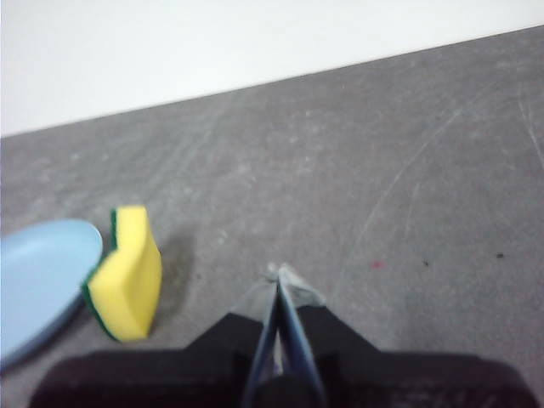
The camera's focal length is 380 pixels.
[INFO] the cloth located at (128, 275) lateral side relative to the gripper: left
[INFO] move to the plate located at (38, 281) in tool frame (centimeters): left: 24, down: 14 and forward: 22
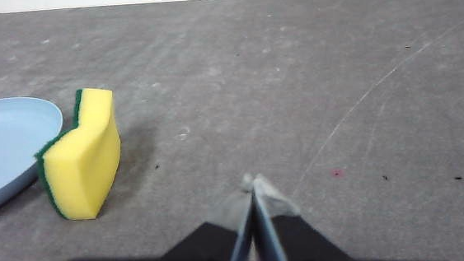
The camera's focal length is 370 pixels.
[INFO] the yellow sponge located at (83, 156) lateral side relative to the gripper: left
